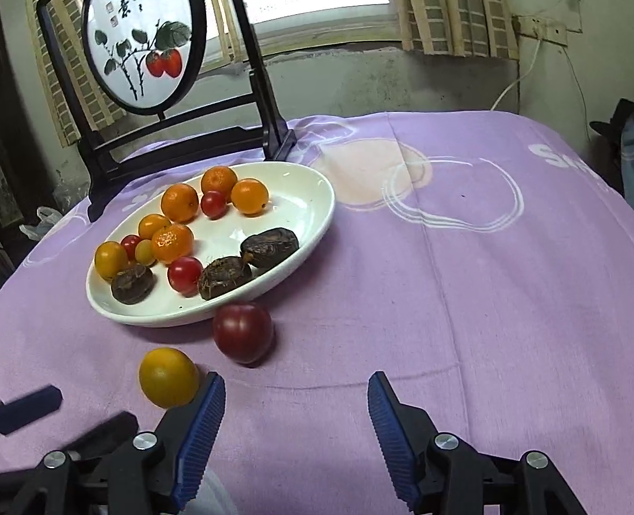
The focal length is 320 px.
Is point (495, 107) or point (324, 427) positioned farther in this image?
point (495, 107)

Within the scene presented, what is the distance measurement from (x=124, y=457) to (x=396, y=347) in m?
0.164

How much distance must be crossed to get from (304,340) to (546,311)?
171mm

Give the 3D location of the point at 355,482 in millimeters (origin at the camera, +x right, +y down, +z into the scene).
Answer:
(21, 110, 132)

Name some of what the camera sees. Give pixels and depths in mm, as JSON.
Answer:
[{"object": "yellow-orange fruit", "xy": [168, 376], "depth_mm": 164}, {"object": "dark red plum", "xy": [242, 332], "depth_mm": 184}, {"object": "round painted screen", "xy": [143, 65], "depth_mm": 372}, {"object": "white plate", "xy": [296, 186], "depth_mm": 344}]

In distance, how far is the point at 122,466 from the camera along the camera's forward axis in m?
0.056

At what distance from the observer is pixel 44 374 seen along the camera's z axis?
0.212m

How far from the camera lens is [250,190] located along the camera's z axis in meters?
0.321

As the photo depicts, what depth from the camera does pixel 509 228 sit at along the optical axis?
0.814 ft

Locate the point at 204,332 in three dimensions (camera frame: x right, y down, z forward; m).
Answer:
(-0.083, 0.054, 0.225)

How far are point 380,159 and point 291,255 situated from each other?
0.216 metres

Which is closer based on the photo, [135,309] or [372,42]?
[135,309]

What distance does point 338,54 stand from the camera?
87.4 centimetres

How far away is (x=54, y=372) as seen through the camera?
21.3 cm

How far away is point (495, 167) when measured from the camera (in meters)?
0.326

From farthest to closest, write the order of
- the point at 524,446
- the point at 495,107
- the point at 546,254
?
1. the point at 495,107
2. the point at 546,254
3. the point at 524,446

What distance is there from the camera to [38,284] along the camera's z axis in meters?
0.336

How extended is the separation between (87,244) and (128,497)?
44.7 centimetres
